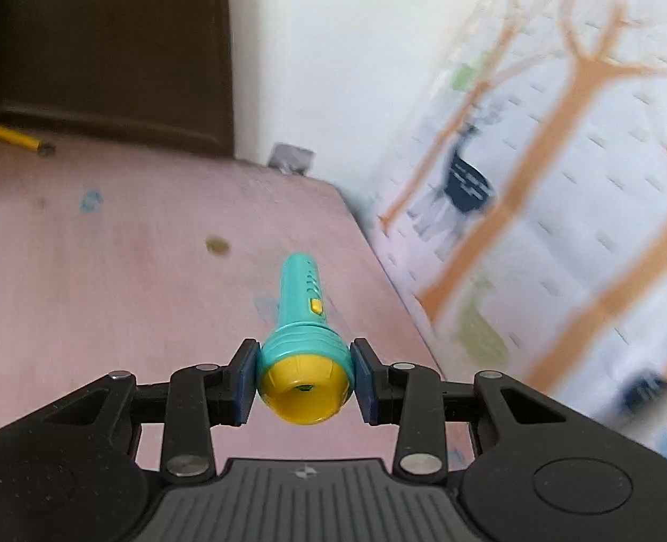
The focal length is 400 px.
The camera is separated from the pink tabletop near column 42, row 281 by 21 centimeters.
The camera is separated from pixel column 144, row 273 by 26 centimeters.
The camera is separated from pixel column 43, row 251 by 23 centimeters.
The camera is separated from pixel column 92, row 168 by 31 centimeters.
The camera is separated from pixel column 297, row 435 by 23 centimeters.
